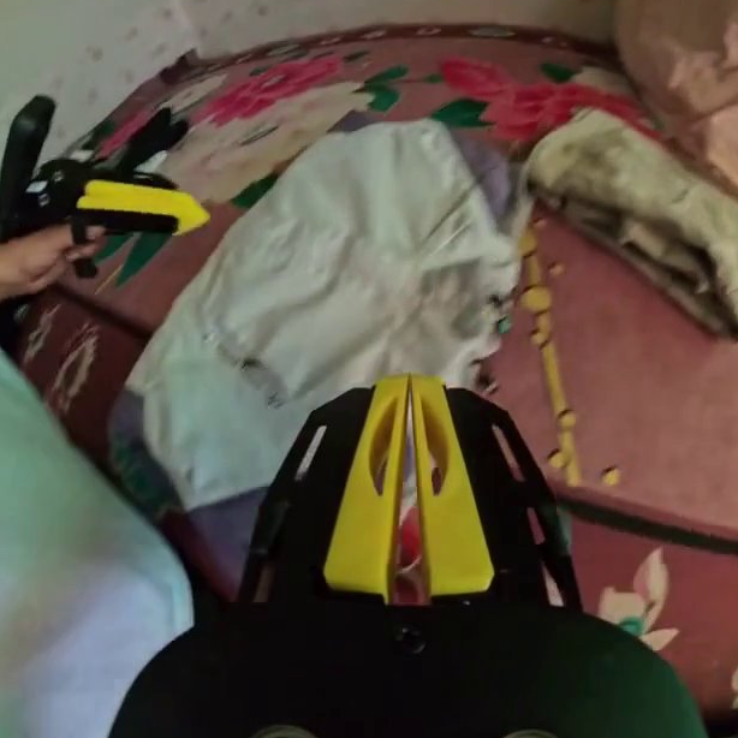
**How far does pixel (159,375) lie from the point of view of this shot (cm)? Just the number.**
35.0

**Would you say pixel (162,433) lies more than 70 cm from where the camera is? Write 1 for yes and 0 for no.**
0

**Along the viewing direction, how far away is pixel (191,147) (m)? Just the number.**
0.807

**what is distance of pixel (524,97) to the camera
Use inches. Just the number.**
23.7

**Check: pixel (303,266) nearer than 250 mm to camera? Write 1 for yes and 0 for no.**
0

